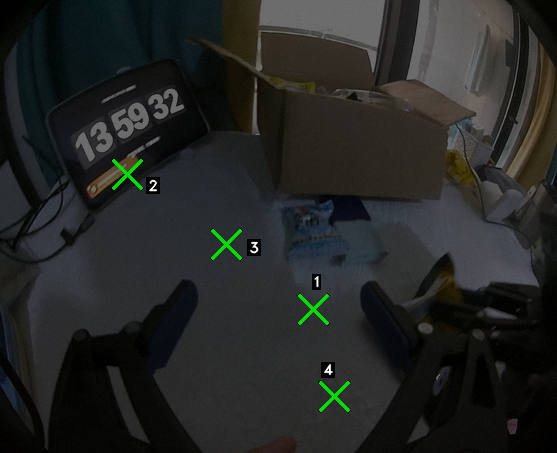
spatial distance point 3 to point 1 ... 10.4 cm
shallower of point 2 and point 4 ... point 4
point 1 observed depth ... 17.1 cm
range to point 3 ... 20.9 cm
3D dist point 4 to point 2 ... 35.0 cm
